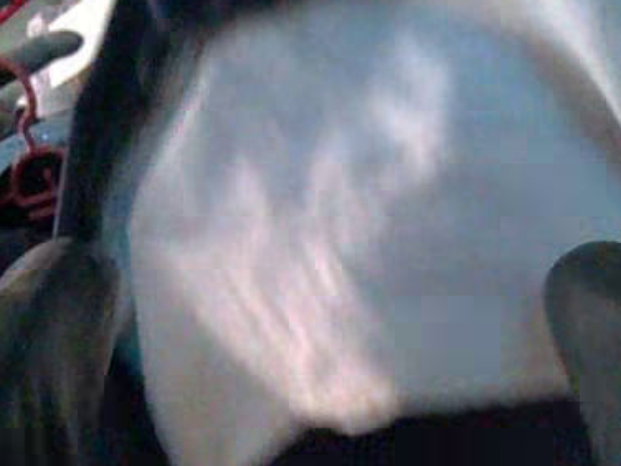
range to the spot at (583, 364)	89 millimetres.
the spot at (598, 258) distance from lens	93 millimetres.
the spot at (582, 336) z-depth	89 millimetres.
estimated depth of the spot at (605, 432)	83 millimetres.
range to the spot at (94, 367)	88 millimetres.
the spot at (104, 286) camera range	92 millimetres.
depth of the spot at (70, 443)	74 millimetres.
